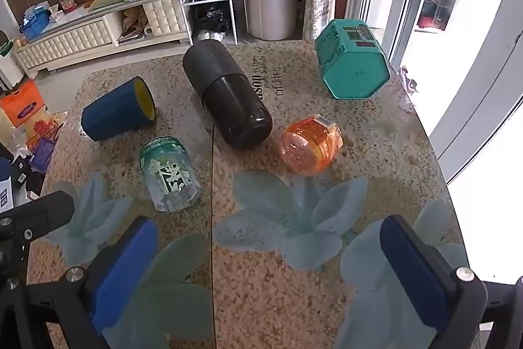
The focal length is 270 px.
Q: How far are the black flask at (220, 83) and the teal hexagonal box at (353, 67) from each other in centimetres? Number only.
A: 18.7
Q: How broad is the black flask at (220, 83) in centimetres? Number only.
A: 6.9
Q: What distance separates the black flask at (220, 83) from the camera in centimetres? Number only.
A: 34.4
